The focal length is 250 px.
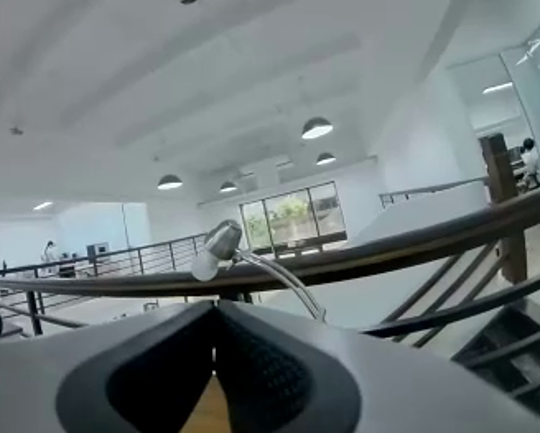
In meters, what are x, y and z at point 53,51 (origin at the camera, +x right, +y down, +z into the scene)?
(-2.488, -1.892, 1.840)

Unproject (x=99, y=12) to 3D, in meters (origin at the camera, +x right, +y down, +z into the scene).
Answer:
(-1.735, -2.141, 1.703)

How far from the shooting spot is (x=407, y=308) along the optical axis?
1.893 m

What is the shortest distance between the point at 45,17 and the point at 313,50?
3.644 metres

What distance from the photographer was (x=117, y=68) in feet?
8.511

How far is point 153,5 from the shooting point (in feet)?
6.329

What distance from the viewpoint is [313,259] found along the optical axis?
25.47 inches

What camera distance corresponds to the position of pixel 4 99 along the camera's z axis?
1.985m

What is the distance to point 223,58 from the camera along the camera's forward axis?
3161 mm

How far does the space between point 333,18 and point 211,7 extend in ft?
5.584

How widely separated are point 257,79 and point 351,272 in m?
4.075

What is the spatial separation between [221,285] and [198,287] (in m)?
0.079

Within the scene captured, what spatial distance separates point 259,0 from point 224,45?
80.4cm

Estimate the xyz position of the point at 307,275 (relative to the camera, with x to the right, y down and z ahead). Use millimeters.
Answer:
(96, 152, 647)

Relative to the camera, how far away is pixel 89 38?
1.950m

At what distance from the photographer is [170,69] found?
3026 mm

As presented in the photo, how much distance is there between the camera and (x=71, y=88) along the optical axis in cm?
250.5
